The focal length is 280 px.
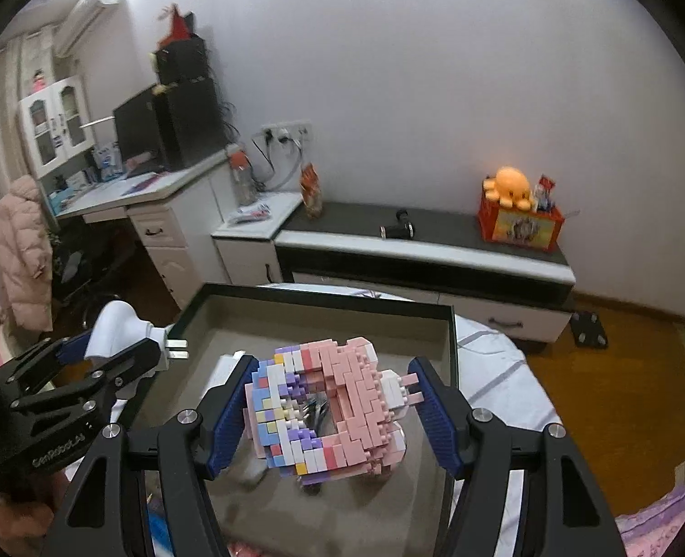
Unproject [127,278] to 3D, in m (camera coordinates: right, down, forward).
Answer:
(-1.650, -0.021, 1.698)

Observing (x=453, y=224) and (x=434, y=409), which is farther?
(x=453, y=224)

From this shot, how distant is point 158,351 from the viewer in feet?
0.46

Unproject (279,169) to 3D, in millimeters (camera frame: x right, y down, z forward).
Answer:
(-297, -522, 1247)

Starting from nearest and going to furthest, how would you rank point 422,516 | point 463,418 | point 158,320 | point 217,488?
1. point 463,418
2. point 422,516
3. point 217,488
4. point 158,320

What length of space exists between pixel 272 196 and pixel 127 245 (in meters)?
1.65

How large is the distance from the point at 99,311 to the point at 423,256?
210.4 centimetres

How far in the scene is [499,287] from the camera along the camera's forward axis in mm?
894

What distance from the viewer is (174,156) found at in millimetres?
942

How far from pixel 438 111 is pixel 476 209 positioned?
457mm

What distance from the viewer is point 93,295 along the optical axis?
1.38 meters

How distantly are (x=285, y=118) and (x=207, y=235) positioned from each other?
61.9 centimetres

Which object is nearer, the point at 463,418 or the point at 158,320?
the point at 463,418

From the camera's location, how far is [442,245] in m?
0.97

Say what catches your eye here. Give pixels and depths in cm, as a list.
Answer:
- box (318, 298): 28.2 cm
- striped white cloth (497, 388): 23.2 cm

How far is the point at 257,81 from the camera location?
98.1 cm

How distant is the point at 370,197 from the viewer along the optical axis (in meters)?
1.23

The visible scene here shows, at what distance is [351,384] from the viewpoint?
9.2 centimetres
